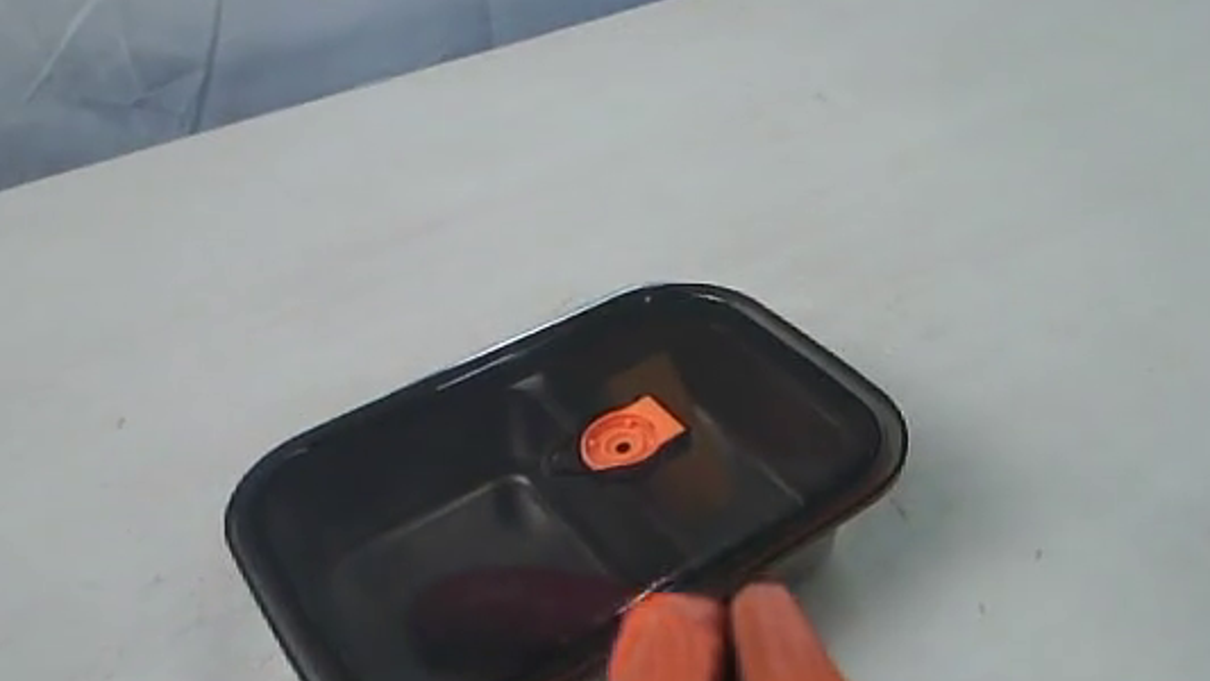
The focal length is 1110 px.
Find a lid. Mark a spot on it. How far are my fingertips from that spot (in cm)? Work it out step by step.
Where the fingertips would meet: at (730, 676), depth ~ 12.0 cm
Lid: at (441, 548), depth ~ 45.6 cm
Forward = object depth - fingertip depth = 45.6 - 12.0 = 33.6 cm
Right of the fingertips ~ -11.3 cm
Down from the fingertips ~ 3.7 cm
Distance = sqrt(forward**2 + right**2 + down**2) = sqrt(33.6**2 + (-11.3)**2 + 3.7**2) = 35.6 cm
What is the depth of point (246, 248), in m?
0.610
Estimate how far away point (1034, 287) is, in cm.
60.1
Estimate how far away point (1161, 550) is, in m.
0.472
